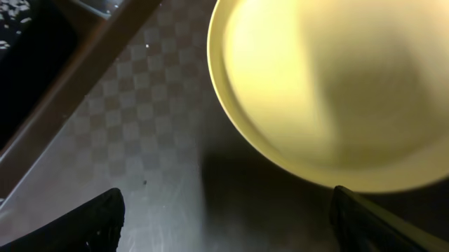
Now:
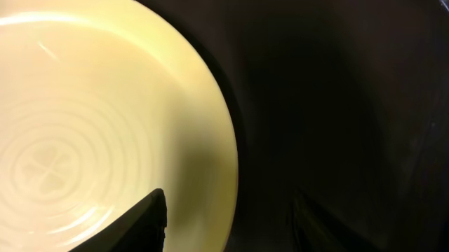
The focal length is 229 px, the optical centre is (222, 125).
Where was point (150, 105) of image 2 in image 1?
[250, 100]
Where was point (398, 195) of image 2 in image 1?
out of view
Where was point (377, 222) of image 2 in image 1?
out of view
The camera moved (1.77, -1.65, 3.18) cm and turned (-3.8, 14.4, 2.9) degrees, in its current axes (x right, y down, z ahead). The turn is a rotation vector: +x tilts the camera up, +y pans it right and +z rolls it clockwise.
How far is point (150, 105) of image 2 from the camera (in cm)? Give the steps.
In image 1: (250, 100)
Lens distortion: small
Corrected for the turn = (250, 100) rotated by (3.8, -14.4, -2.9) degrees = (190, 84)
Shift in x = 190 − 150 = 40 px
Pixels from centre = 190 − 222 = -32 px
Depth = (focal length × move right − pixels from centre × move ahead) ÷ shift = (229 × 1.77 − (-32) × 3.18) ÷ 40 = (405.33 − (-101.76)) ÷ 40 = 507.09 ÷ 40 = 12.7 cm
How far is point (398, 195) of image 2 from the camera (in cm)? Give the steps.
In image 1: out of view, so can't triangulate
Estimated depth ≈ 14.4 cm
